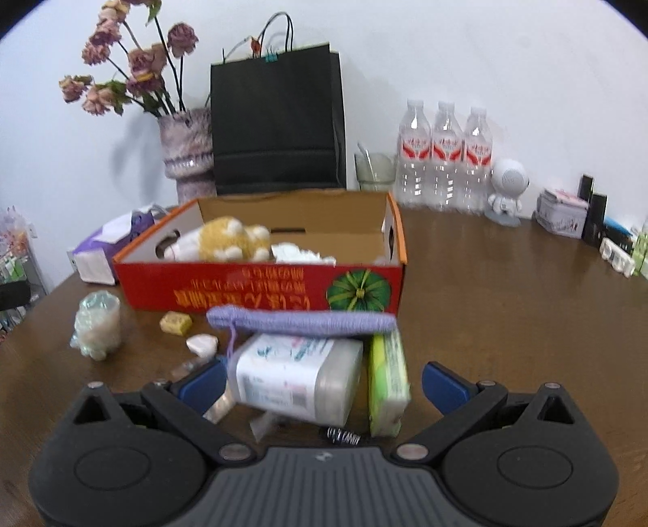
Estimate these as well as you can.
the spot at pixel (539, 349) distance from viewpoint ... 9.6 inches
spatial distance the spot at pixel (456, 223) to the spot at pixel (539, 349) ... 13.0 inches
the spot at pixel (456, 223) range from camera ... 20.2 inches
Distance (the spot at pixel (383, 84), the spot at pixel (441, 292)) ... 17.4 inches
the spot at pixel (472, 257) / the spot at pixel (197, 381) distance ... 16.0 inches
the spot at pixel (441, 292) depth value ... 13.1 inches
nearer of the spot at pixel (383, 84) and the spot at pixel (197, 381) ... The spot at pixel (197, 381)
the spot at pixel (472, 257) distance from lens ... 15.8 inches
